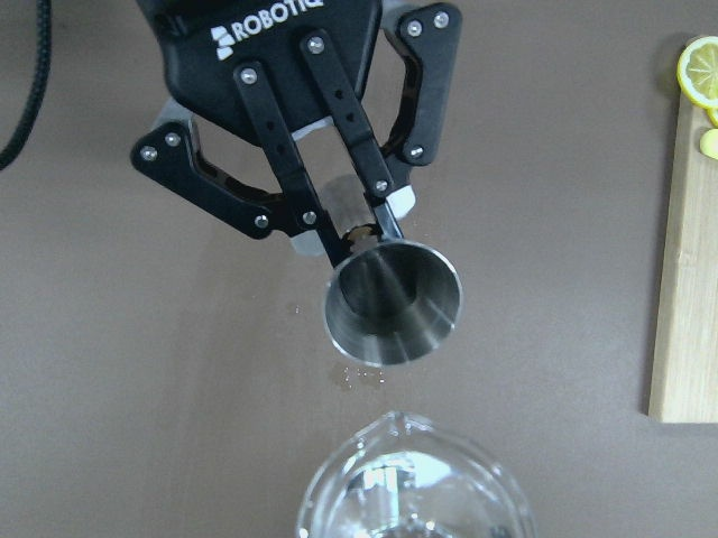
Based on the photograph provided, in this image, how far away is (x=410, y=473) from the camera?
422mm

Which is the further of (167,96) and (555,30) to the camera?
(555,30)

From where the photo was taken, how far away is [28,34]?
1.192 feet

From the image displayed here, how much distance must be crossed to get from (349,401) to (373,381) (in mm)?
25

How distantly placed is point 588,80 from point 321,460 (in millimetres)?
382

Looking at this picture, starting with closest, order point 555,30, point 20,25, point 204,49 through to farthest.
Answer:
1. point 204,49
2. point 20,25
3. point 555,30

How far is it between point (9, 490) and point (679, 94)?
0.622 m

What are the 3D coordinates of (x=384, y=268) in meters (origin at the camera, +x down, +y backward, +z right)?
(0.000, -0.187, 0.009)

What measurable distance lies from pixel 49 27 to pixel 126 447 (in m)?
0.310

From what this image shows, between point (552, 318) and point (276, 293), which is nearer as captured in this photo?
point (276, 293)

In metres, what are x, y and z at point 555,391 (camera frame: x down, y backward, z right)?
(0.107, -0.445, 0.168)

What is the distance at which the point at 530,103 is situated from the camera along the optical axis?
425 mm

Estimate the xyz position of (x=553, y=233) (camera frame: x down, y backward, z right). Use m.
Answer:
(-0.028, -0.435, 0.162)

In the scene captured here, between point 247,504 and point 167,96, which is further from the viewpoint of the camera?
point 247,504

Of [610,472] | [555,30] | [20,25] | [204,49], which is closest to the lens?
[204,49]

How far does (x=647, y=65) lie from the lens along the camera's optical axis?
1.440 ft

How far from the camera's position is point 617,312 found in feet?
1.474

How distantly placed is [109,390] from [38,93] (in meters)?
0.220

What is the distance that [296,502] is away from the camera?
0.414 metres

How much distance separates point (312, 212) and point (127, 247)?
23.1 centimetres

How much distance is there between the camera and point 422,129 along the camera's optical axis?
8.03 inches

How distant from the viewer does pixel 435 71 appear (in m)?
0.196

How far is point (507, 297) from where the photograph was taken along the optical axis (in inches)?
17.02
